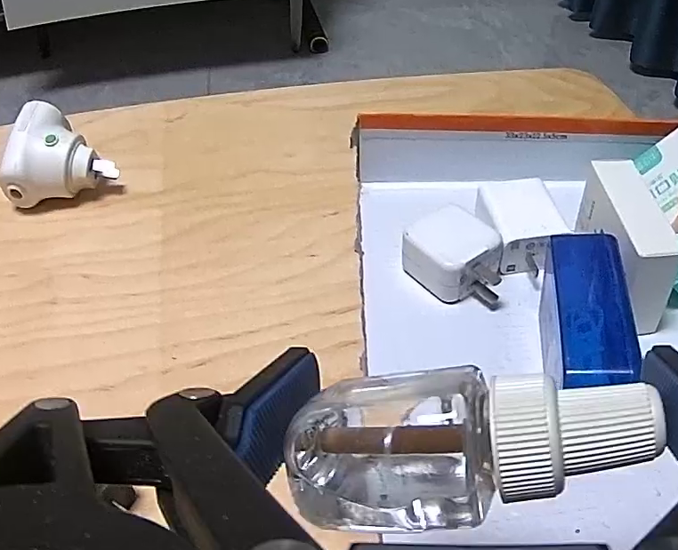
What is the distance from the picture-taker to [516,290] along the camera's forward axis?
34.1cm

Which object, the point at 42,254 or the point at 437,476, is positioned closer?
the point at 437,476

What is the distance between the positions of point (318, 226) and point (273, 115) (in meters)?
0.131

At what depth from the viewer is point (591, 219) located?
328mm

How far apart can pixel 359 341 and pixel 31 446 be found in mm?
239

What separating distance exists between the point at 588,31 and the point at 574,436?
161.4 centimetres

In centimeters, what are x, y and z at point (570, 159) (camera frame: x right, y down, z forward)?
(14.4, -7.2, 39.4)

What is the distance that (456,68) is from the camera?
132.8 cm

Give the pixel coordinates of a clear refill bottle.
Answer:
[397, 455]

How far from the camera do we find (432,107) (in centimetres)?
48.1

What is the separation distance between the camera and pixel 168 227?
0.389 meters

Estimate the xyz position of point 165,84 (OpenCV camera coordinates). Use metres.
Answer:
(-0.365, -0.375, 1.296)

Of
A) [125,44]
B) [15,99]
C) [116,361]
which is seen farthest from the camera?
[125,44]

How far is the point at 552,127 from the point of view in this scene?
382mm

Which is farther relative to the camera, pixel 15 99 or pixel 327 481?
pixel 15 99

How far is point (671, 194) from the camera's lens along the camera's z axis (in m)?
0.335

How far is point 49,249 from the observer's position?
1.241ft

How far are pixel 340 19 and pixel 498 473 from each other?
1.524 m
